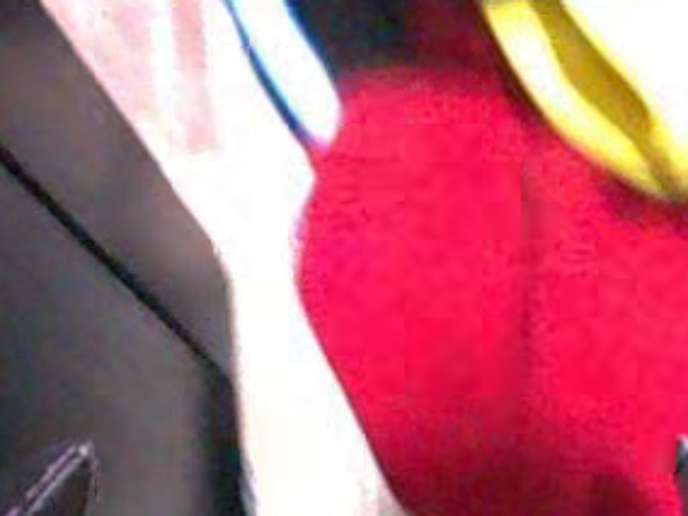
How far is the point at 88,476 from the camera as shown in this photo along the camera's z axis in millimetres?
106

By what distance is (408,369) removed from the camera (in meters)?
0.166

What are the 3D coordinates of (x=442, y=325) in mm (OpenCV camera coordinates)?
(16, 12, 165)

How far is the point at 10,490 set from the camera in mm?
91

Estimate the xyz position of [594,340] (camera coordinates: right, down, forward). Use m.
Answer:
(0.039, 0.013, 0.159)

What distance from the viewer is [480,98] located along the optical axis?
0.584 ft

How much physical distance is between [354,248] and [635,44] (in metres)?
0.053

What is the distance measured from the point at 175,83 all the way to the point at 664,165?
672 mm

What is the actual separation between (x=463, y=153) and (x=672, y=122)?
1.44 inches

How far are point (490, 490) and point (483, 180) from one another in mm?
52

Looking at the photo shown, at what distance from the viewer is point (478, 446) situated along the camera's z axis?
16.3 centimetres

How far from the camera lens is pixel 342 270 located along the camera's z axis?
169 millimetres

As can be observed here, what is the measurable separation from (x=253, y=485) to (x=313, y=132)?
1.007 feet

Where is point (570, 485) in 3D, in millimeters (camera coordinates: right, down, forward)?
(36, 37, 158)

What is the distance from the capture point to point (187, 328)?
52.3cm

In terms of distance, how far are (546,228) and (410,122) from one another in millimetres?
30

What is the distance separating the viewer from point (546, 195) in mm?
169

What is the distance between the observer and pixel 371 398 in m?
0.169
